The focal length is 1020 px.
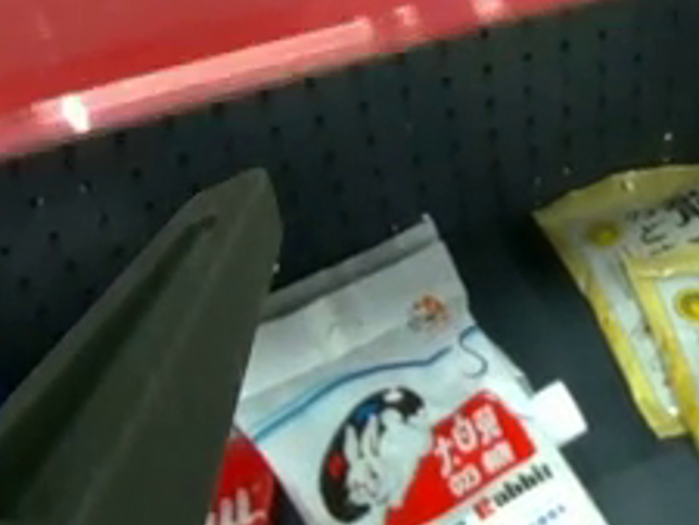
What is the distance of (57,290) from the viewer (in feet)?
2.006

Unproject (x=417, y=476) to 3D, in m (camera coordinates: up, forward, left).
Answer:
(-0.106, 0.510, -0.035)

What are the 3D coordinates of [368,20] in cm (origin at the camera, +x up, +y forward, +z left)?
(4.0, 17.1, -0.4)

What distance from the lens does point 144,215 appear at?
1.958 feet

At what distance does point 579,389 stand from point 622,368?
0.029 m

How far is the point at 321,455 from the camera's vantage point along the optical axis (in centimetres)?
52.1

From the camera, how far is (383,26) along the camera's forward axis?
0.172 metres

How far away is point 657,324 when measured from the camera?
56.4 cm

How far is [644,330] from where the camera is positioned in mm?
571

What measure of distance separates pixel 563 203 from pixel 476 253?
0.066 meters

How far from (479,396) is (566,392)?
0.072m

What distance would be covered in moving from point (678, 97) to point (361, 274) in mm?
235

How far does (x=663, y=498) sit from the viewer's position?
516 mm

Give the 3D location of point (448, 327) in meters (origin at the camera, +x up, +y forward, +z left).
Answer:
(-0.036, 0.559, -0.055)

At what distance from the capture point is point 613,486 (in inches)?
20.71

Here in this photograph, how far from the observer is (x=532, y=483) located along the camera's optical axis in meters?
0.501
